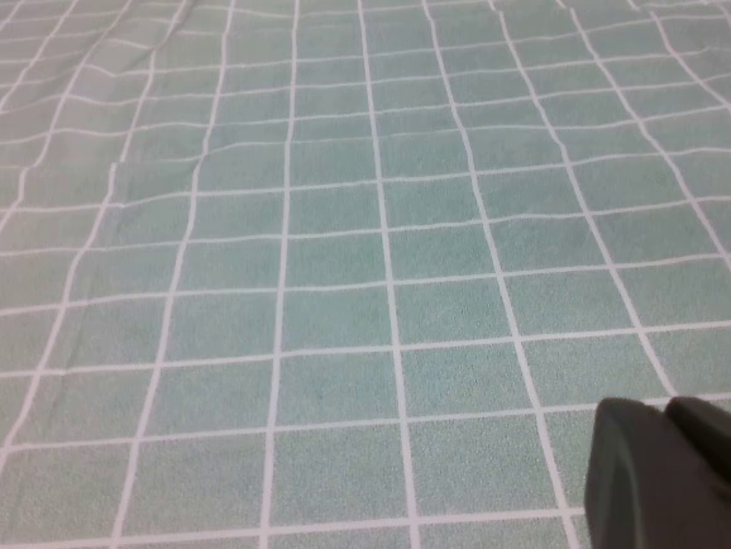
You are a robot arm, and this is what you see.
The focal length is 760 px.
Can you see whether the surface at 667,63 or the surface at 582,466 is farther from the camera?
surface at 667,63
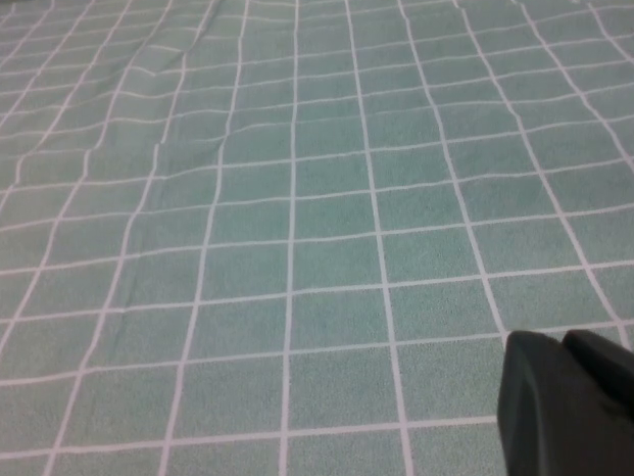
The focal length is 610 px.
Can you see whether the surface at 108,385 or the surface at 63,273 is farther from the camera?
surface at 63,273
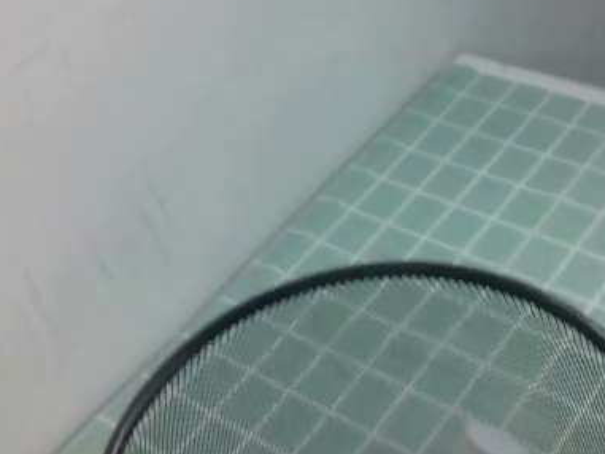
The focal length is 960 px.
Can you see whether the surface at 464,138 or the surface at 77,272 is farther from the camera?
surface at 464,138
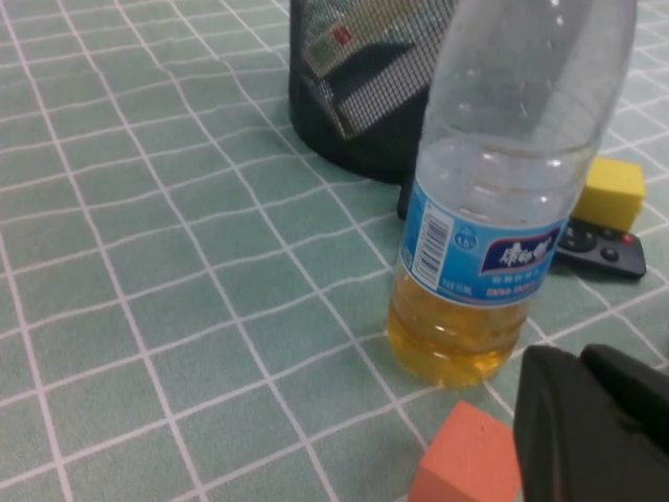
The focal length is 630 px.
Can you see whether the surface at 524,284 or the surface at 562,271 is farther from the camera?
surface at 562,271
